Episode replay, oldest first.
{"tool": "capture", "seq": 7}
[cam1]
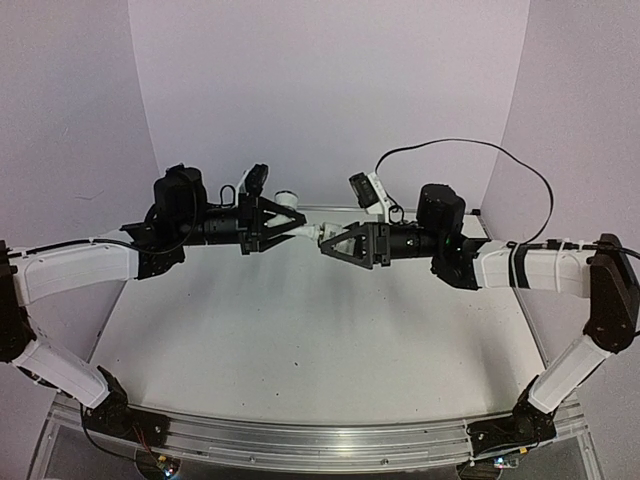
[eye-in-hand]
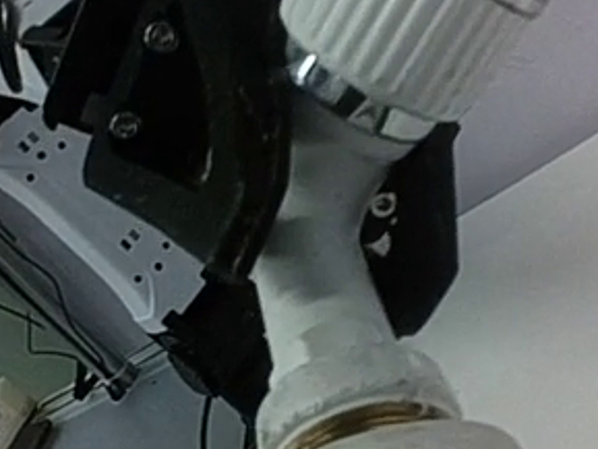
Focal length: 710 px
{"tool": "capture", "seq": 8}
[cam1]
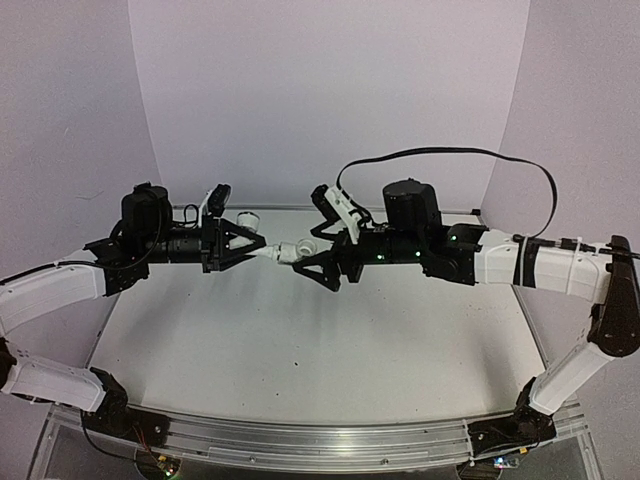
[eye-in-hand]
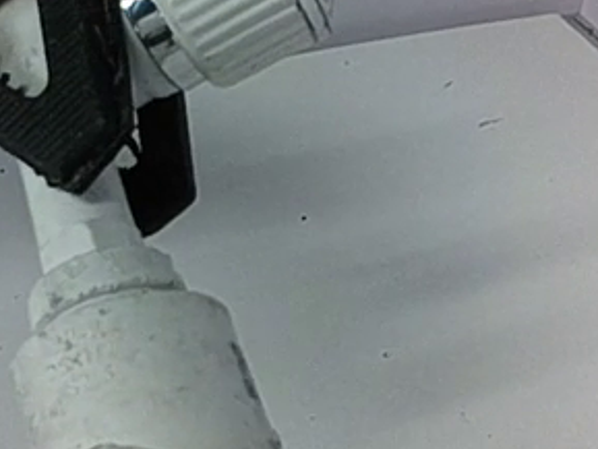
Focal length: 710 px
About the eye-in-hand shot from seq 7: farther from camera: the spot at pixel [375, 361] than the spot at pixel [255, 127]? No
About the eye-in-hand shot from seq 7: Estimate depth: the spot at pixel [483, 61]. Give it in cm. 10.1
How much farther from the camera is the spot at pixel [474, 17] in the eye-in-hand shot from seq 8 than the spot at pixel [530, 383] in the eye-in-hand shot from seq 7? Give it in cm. 25.4
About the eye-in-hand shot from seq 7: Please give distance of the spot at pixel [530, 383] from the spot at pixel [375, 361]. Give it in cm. 44.3
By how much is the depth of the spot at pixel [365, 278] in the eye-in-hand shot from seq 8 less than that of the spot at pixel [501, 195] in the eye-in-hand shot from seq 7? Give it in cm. 19.9
